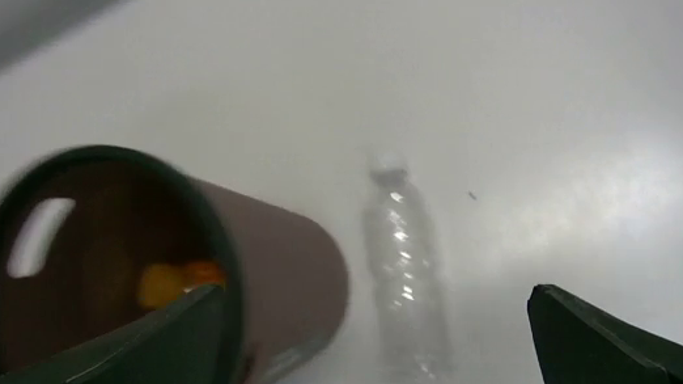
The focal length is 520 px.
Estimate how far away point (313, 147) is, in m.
0.539
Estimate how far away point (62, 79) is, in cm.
63.7
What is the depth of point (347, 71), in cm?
53.6
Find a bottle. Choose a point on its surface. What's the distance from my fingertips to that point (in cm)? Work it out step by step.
Where the fingertips would meet: at (375, 297), depth ≈ 14.9 cm
Bottle: at (408, 298), depth ≈ 50.0 cm
Ahead = object depth - fingertip depth = 50.0 - 14.9 = 35.1 cm
Right of the fingertips ≈ 2.6 cm
Down from the fingertips ≈ 5.1 cm
Total distance = √(ahead² + right² + down²) = √(35.1² + 2.6² + 5.1²) = 35.6 cm
